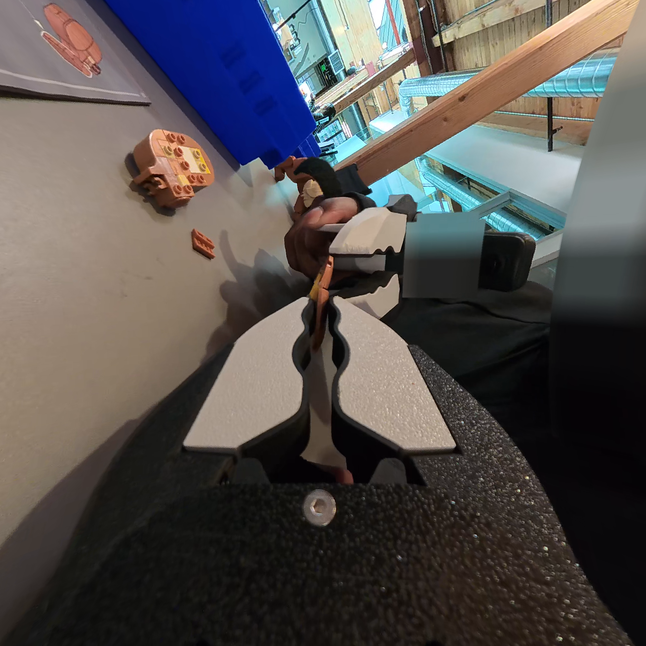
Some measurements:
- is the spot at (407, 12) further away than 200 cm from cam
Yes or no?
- yes
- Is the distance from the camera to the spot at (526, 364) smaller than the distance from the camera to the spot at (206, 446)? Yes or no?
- no
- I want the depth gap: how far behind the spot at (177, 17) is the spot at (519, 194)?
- 250.7 cm
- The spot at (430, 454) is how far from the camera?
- 6.2 cm
